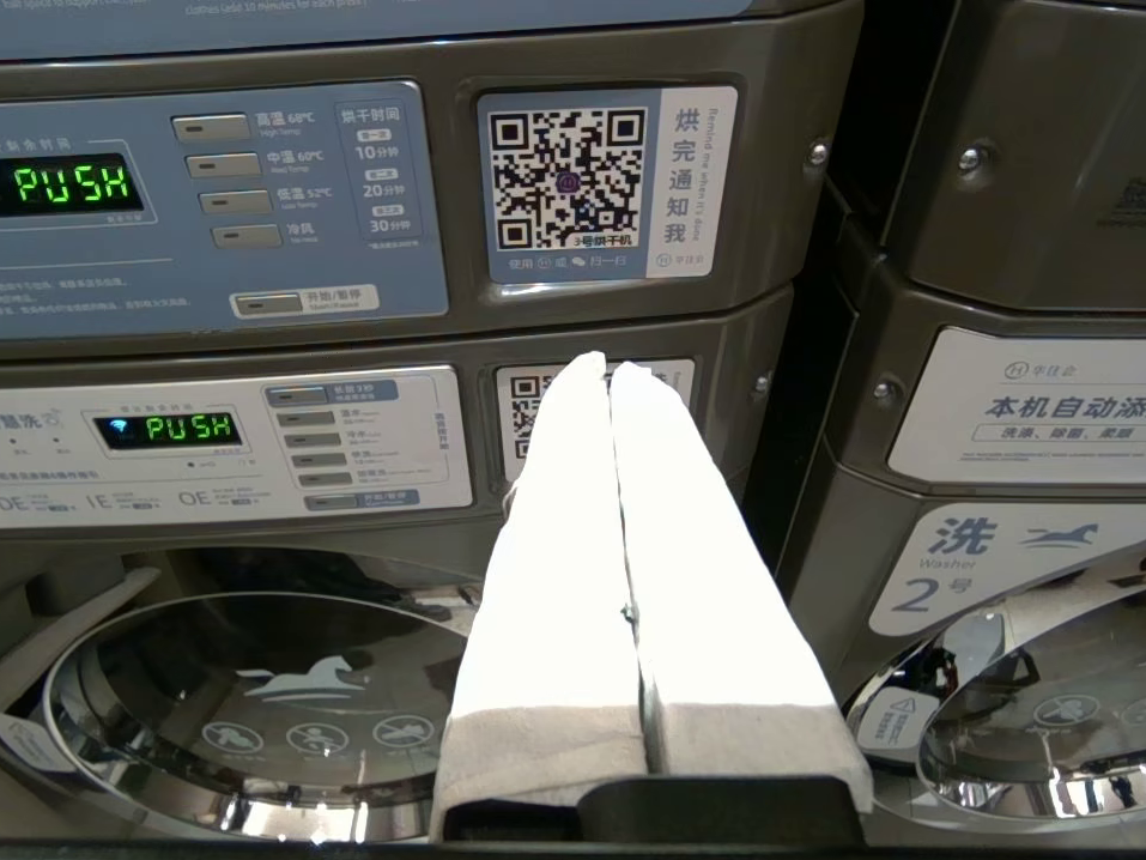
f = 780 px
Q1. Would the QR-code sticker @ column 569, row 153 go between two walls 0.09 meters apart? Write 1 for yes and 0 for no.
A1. 1

